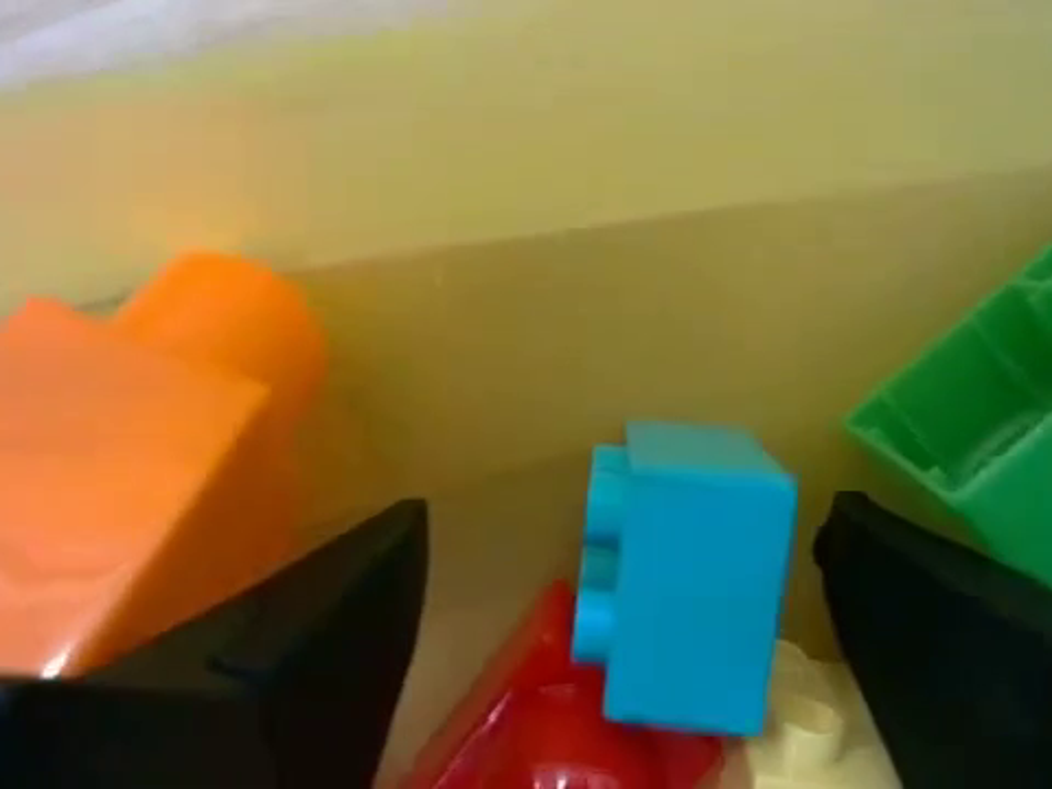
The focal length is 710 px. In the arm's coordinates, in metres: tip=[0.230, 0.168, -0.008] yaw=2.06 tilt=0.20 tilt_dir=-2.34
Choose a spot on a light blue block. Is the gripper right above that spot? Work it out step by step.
Light blue block: at (695, 575)
Going straight down, the gripper lands at: (623, 525)
Gap right in the image ~ 0.007 m
Gap up in the image ~ 0.004 m
Image right, in the arm's axes = (cos(yaw), sin(yaw)) = (cos(2.06), sin(2.06)) = (-0.470, 0.883)
Image up, in the arm's axes = (-sin(yaw), cos(yaw)) = (-0.883, -0.470)
Move = gap right * image right + gap up * image up = 0.007 * (-0.470, 0.883) + 0.004 * (-0.883, -0.470) = (-0.007, 0.004) m
Target = tip + move = (0.230, 0.168) + (-0.007, 0.004) = (0.223, 0.172) m
Length of the move = sqrt((-0.007)**2 + 0.004**2) = 0.008 m
Lined up (within 0.02 m)? 0.008 < 0.02, so yes
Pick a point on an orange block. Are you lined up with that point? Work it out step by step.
Orange block: at (51, 494)
Going straight down, the gripper lands at: (623, 525)
Gap right in the image ~ -0.063 m
Gap up in the image ~ 0.014 m
Image right, in the arm's axes = (cos(yaw), sin(yaw)) = (cos(2.06), sin(2.06)) = (-0.470, 0.883)
Image up, in the arm's axes = (-sin(yaw), cos(yaw)) = (-0.883, -0.470)
Move = gap right * image right + gap up * image up = -0.063 * (-0.470, 0.883) + 0.014 * (-0.883, -0.470) = (0.017, -0.062) m
Target = tip + move = (0.230, 0.168) + (0.017, -0.062) = (0.247, 0.106) m
Length of the move = sqrt(0.017**2 + (-0.062)**2) = 0.064 m
Lined up (within 0.02 m)? 0.064 >= 0.02, so no
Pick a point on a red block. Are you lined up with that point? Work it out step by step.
Red block: at (511, 735)
Going straight down, the gripper lands at: (623, 525)
Gap right in the image ~ -0.015 m
Gap up in the image ~ -0.025 m
Image right, in the arm's axes = (cos(yaw), sin(yaw)) = (cos(2.06), sin(2.06)) = (-0.470, 0.883)
Image up, in the arm's axes = (-sin(yaw), cos(yaw)) = (-0.883, -0.470)
Move = gap right * image right + gap up * image up = -0.015 * (-0.470, 0.883) + (-0.025) * (-0.883, -0.470) = (0.029, -0.001) m
Target = tip + move = (0.230, 0.168) + (0.029, -0.001) = (0.259, 0.167) m
Length of the move = sqrt(0.029**2 + (-0.001)**2) = 0.029 m
Lined up (within 0.02 m)? 0.029 >= 0.02, so no
